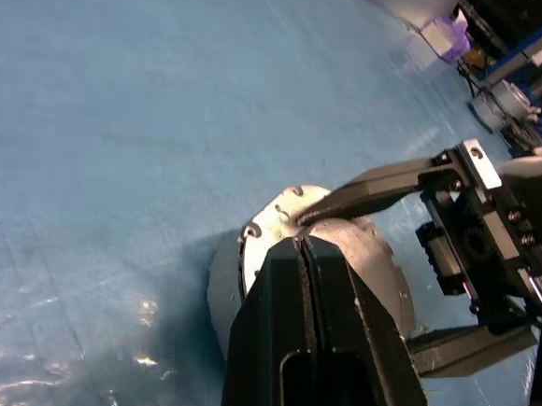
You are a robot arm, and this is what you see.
Query: From the camera's point of view, is the spot at column 209, row 307 more than 9 centimeters away? Write 1 for yes and 0 for no.
Result: 1
Query: Tell me the distance from the viewpoint to the spot at column 14, row 368. [centimetres] No need to be exact.
Result: 11 centimeters
Query: How far would I have to move to get from the spot at column 539, row 170 to the spot at column 306, row 2 in a straight line in centimetres? No need to be exact.
Result: 40 centimeters
Query: What depth does the camera see the spot at column 111, row 44 at in centimetres? No need to be exact.
Result: 21 centimeters
Query: Is the spot at column 151, row 328 set back farther from the camera than the spot at column 193, row 210? Write 1 for yes and 0 for no.
Result: 0
Query: How far away from the viewer does the spot at column 539, row 170 sit in centimetres? No need to be exact.
Result: 17 centimeters
